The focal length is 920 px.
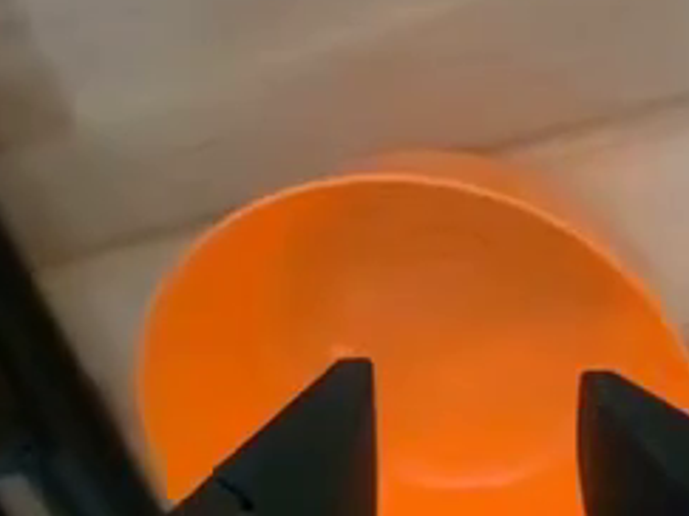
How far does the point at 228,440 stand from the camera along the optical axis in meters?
0.22

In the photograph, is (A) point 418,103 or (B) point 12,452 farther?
(B) point 12,452

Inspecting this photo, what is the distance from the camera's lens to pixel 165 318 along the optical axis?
0.19 metres

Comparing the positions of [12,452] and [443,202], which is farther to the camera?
[12,452]

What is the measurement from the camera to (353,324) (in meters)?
0.23

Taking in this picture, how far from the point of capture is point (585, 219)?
0.20 meters

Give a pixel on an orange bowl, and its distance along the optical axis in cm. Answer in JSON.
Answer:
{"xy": [421, 310], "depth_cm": 22.3}

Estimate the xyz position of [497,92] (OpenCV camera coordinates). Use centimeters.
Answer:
(3.3, -3.6, 19.7)

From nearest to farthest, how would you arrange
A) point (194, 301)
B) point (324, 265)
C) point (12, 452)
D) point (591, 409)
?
1. point (591, 409)
2. point (194, 301)
3. point (324, 265)
4. point (12, 452)

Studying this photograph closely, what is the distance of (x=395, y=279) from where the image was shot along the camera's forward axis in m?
0.22

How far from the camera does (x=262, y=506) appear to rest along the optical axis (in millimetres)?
71

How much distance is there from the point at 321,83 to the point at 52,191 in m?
0.08

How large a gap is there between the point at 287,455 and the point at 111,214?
167 mm

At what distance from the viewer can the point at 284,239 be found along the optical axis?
0.21 metres

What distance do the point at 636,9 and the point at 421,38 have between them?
45 mm

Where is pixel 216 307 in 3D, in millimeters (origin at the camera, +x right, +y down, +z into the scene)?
(-28, 11, 204)

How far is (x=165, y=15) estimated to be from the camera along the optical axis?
0.683ft

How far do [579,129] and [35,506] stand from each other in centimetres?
19.4
